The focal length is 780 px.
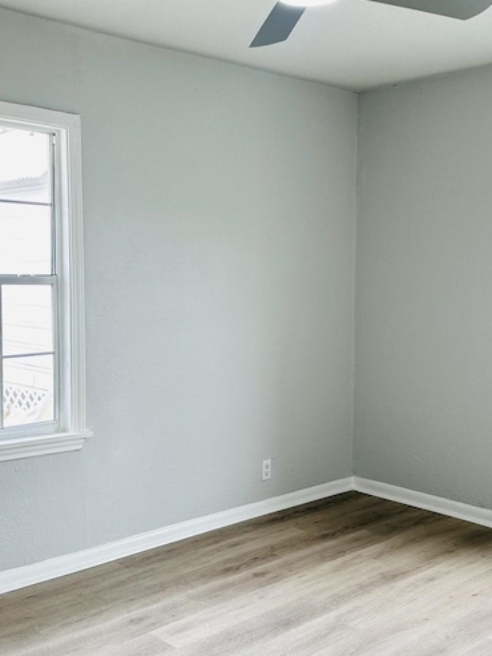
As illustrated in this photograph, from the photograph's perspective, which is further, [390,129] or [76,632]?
[390,129]

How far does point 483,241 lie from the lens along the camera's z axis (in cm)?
439

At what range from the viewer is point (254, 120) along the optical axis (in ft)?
14.5

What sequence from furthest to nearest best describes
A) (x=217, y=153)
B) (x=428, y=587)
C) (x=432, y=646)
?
1. (x=217, y=153)
2. (x=428, y=587)
3. (x=432, y=646)

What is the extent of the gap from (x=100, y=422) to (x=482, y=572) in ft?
6.51

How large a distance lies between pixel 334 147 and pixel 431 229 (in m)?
0.82

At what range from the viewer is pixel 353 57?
4142 millimetres

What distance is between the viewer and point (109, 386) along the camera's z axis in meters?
3.87

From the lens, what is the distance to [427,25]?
3573 mm

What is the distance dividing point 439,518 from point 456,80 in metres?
2.54

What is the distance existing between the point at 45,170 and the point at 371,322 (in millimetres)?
2328

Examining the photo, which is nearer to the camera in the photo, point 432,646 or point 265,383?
point 432,646

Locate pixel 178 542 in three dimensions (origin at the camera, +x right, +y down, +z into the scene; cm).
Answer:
(-36, 114, 416)

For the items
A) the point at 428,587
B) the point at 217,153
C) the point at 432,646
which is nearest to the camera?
the point at 432,646

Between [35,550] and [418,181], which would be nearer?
[35,550]

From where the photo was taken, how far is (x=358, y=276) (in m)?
5.09

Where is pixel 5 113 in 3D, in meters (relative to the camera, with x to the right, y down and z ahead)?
(-1.05, -0.94, 3.42)

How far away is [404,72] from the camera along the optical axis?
176 inches

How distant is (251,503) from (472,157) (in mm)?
2366

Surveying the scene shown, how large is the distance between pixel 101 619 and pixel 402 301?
2.62 m

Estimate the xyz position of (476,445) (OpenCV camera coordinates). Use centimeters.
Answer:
(133, 67, 448)

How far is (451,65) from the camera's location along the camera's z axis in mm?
4311

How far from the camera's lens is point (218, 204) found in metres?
4.28
